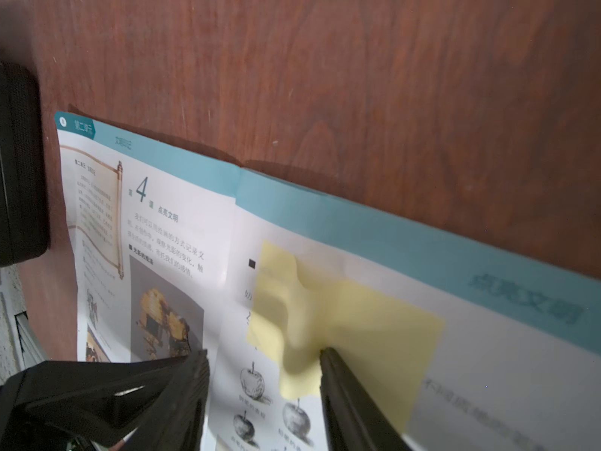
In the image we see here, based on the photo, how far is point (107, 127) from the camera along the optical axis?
146 millimetres

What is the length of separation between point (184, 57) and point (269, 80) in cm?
5.1

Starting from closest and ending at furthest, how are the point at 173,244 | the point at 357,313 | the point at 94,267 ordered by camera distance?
1. the point at 357,313
2. the point at 173,244
3. the point at 94,267

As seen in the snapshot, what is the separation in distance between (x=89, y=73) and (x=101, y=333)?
0.196 meters

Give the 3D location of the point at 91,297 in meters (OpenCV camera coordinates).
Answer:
(-0.190, 0.061, 0.206)

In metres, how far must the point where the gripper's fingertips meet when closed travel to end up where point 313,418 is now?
0.032

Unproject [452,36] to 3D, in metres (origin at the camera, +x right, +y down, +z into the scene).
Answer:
(0.038, -0.045, 0.069)

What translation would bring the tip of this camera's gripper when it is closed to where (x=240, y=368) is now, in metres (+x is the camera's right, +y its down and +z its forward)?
(-0.018, 0.016, 0.027)

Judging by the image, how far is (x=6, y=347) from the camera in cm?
42.5

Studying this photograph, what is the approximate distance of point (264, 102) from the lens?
0.313ft

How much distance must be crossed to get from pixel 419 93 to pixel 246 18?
0.068 m

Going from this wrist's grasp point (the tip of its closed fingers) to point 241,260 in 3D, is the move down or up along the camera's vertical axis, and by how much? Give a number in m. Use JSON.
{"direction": "up", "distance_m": 0.035}

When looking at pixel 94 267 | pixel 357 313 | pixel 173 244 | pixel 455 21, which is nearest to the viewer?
pixel 455 21

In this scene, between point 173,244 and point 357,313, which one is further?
point 173,244

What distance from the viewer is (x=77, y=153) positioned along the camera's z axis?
173 mm

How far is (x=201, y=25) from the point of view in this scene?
10.3 cm

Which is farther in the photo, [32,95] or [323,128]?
[32,95]

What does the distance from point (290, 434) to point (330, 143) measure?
0.384 ft

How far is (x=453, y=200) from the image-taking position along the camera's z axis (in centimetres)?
7.5

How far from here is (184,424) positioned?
6.8 cm

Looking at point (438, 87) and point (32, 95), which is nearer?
point (438, 87)

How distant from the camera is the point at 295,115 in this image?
0.091m

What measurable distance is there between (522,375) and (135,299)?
0.194 m

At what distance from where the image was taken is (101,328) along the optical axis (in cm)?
20.3

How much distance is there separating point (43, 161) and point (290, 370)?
0.973 ft

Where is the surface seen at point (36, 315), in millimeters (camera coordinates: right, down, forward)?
(-403, 129, 337)

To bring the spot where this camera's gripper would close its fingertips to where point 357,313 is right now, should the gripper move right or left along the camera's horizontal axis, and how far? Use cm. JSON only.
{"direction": "right", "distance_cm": 3.1}
